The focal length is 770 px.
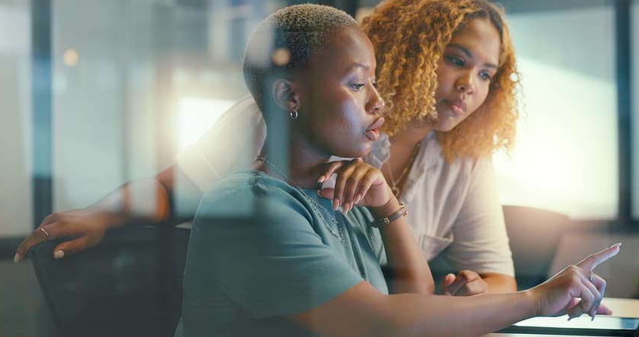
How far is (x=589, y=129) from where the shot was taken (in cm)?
231

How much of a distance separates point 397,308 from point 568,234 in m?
0.83

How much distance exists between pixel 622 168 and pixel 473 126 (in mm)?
1897

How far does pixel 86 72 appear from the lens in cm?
217

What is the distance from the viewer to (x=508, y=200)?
53.6 inches

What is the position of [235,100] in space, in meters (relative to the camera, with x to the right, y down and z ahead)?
(-0.15, -0.12, 1.38)

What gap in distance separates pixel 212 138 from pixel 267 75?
47cm

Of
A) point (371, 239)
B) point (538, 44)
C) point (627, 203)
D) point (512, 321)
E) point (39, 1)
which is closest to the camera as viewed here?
point (512, 321)

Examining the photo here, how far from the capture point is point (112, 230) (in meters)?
1.01

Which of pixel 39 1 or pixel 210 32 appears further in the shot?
pixel 210 32

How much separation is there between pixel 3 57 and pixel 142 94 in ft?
1.88

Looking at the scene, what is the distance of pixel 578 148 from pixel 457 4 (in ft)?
3.73

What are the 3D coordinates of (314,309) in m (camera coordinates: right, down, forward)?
(0.00, 0.15, 0.80)

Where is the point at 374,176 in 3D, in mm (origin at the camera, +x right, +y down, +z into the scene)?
(70, 10, 978)

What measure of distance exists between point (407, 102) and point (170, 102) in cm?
146

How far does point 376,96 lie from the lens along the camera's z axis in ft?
3.08

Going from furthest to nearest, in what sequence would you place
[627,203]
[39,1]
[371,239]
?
[627,203] > [39,1] > [371,239]

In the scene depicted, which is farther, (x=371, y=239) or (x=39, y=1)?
(x=39, y=1)

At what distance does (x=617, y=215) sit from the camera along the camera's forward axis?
2802 mm

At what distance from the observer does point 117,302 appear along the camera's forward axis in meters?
1.01

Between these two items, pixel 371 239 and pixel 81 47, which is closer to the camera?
pixel 371 239

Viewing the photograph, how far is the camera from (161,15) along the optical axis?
2.83 metres

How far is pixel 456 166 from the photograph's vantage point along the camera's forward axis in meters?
1.29
